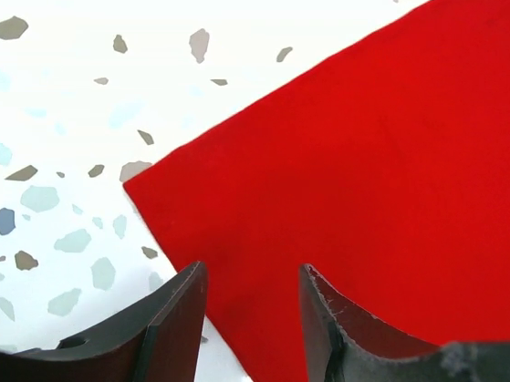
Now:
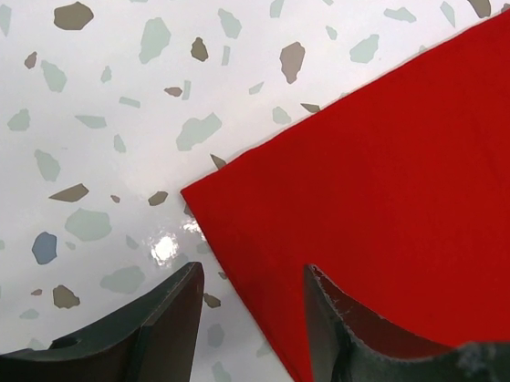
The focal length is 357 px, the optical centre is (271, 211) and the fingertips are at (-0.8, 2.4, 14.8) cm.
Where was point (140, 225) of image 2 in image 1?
[83, 194]
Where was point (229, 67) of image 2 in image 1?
[147, 57]
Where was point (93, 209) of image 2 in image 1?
[42, 185]
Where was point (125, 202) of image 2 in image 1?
[69, 176]
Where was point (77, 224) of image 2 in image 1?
[30, 199]
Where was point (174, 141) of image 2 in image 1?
[107, 123]
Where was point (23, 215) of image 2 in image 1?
out of view
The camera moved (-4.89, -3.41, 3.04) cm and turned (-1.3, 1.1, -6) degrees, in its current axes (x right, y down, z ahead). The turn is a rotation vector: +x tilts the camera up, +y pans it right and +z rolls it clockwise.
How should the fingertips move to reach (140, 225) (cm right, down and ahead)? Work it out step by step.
Match in image 1: (83, 194)
Lens distortion: small
Without the rotation = (83, 194) rotated by (1.3, -1.1, 6) degrees = (77, 165)
Disparity in x = 77 - 140 = -63 px
Pixels from centre = 77 - 271 = -194 px
Depth = (focal length * move right - pixels from centre * move ahead) / disparity = (357 * (-4.89) - (-194) * 3.04) / (-63) = (-1745.73 - (-589.76)) / (-63) = -1155.97 / (-63) = 18.3 cm
Right of the camera = (x - centre x) * depth / focal length = (140 - 271) * 18.3 / 357 = -6.7 cm
Down from the camera = (y - centre y) * depth / focal length = (225 - 211) * 18.3 / 357 = 0.7 cm
Offset = (right, down, depth) - fingertips = (-6.7, 0.7, 18.3) - (-0.8, 2.4, 14.8) = (-5.9, -1.7, 3.5) cm
Between the fingers? no
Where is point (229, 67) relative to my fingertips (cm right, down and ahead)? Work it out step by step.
Match in image 1: (147, 57)
Lens distortion: small
Without the rotation = (147, 57) rotated by (1.3, -1.1, 6) degrees = (155, 34)
Disparity in x = 155 - 229 = -74 px
Pixels from centre = 155 - 271 = -116 px
Depth = (focal length * move right - pixels from centre * move ahead) / disparity = (357 * (-4.89) - (-116) * 3.04) / (-74) = (-1745.73 - (-352.64)) / (-74) = -1393.09 / (-74) = 18.8 cm
Right of the camera = (x - centre x) * depth / focal length = (229 - 271) * 18.8 / 357 = -2.2 cm
Down from the camera = (y - centre y) * depth / focal length = (67 - 211) * 18.8 / 357 = -7.6 cm
Offset = (right, down, depth) - fingertips = (-2.2, -7.6, 18.8) - (-0.8, 2.4, 14.8) = (-1.4, -10.0, 4.0) cm
Between the fingers? no
